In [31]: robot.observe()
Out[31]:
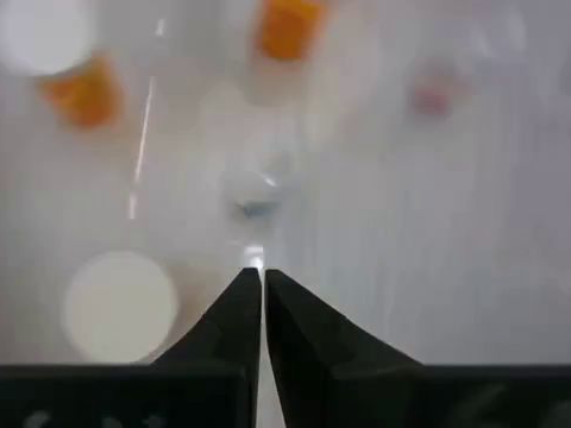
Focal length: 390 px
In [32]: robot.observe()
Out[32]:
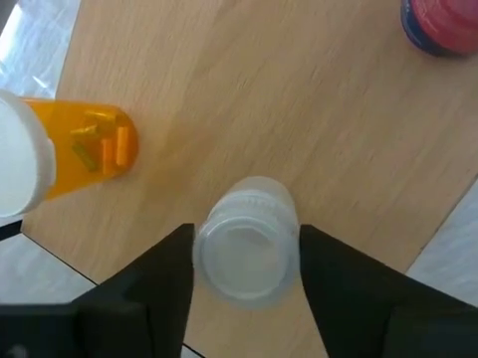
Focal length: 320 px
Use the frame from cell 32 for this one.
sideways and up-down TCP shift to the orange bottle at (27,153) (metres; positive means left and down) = (0.07, -0.03)
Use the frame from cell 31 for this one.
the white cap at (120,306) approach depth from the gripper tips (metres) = 0.04
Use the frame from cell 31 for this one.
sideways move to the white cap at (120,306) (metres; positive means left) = 0.05
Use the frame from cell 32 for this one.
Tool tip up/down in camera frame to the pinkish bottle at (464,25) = up
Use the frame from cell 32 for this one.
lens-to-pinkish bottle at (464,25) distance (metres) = 0.08
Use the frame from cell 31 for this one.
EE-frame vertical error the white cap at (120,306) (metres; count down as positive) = 0.03
